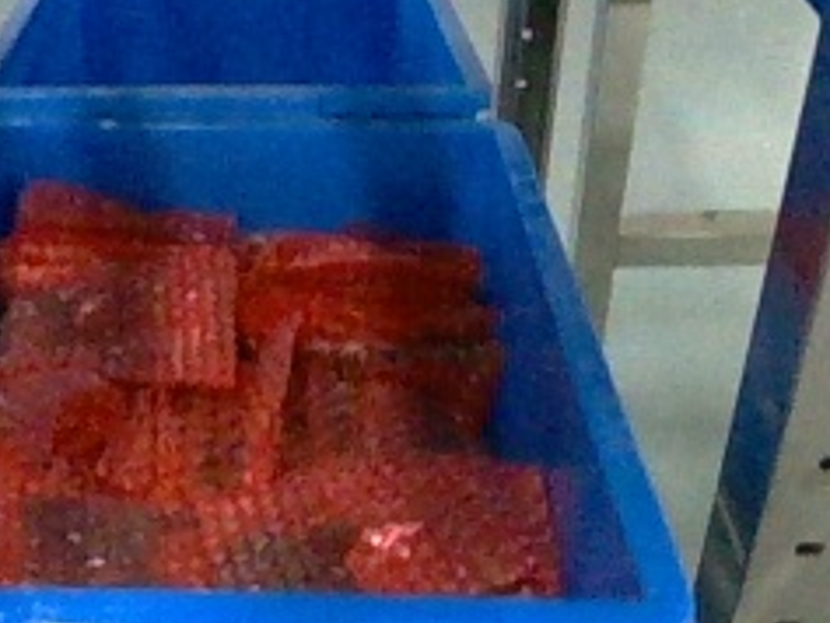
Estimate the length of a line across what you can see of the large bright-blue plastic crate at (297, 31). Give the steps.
Actual span: about 34.5 cm
Opposite edges: (1, 31), (464, 31)
Span in the image = 464 - 1 = 463 px
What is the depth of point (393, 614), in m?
0.477
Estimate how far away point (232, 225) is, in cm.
87.9
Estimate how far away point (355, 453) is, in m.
0.720
